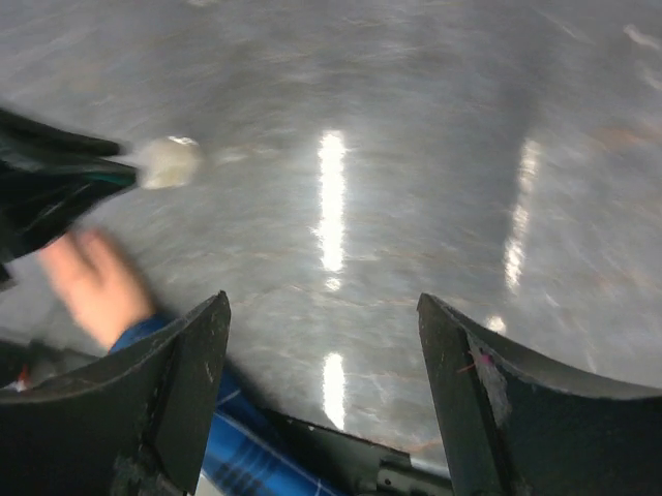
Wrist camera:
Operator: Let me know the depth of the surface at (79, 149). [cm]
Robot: 22.7
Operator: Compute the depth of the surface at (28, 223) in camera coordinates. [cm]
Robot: 21.0
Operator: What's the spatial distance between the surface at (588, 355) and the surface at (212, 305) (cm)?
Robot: 25.6
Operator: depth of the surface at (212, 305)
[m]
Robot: 0.138
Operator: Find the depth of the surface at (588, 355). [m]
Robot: 0.269
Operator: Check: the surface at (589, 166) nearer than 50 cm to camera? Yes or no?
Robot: Yes.
